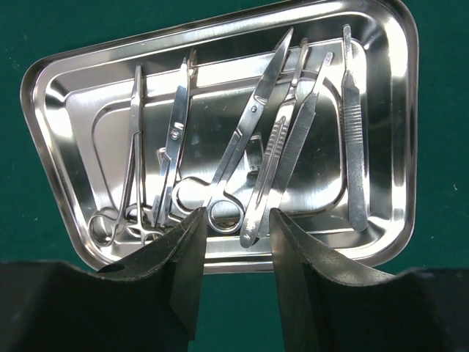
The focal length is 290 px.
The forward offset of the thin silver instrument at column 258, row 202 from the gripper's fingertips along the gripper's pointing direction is 3 cm.
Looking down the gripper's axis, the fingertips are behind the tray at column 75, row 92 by 9 cm.
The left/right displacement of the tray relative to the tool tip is 11 cm left.
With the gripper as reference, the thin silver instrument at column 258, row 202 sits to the right.
